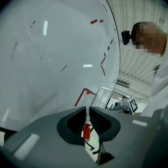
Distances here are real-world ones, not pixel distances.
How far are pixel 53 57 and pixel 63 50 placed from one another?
0.029 metres

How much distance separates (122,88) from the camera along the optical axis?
3.145m

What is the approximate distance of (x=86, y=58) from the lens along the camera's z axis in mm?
154

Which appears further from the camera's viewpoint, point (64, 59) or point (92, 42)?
point (92, 42)

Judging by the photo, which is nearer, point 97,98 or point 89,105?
point 89,105

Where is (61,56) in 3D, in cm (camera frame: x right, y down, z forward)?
(-5.0, -6.2, 9.8)

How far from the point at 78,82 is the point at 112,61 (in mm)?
356

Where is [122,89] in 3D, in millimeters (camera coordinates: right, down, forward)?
(3036, 416, 3214)

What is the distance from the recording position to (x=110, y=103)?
3.769 metres

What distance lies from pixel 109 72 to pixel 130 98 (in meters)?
0.253

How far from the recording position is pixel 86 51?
141mm

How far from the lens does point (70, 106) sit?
0.550 feet

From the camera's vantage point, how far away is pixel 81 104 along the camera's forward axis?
0.702ft

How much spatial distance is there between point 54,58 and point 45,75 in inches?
1.51

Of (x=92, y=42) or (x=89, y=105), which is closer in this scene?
(x=92, y=42)

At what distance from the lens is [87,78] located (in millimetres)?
187

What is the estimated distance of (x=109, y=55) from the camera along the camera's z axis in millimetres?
283
